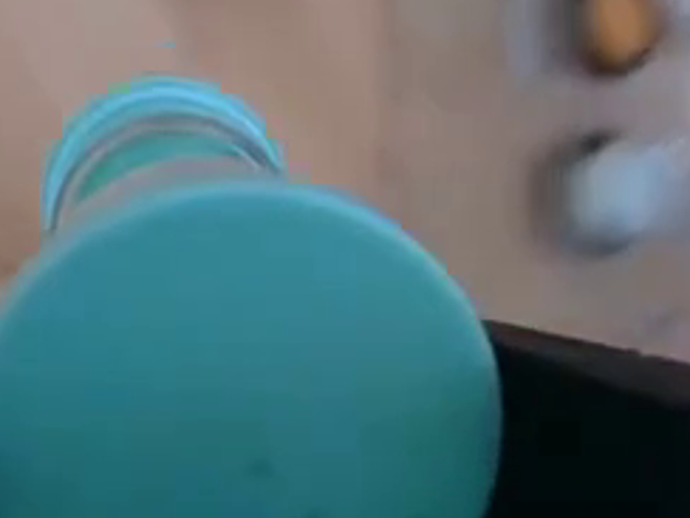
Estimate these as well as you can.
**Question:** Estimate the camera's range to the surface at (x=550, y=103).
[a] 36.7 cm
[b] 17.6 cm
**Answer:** [a]

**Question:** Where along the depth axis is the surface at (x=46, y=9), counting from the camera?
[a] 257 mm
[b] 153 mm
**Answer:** [a]

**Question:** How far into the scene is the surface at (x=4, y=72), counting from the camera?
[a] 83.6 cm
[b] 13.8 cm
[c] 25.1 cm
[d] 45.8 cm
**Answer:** [c]

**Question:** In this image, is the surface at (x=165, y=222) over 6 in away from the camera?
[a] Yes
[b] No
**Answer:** [b]

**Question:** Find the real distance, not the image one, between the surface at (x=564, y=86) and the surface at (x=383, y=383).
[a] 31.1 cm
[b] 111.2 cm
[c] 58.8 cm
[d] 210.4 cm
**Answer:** [a]

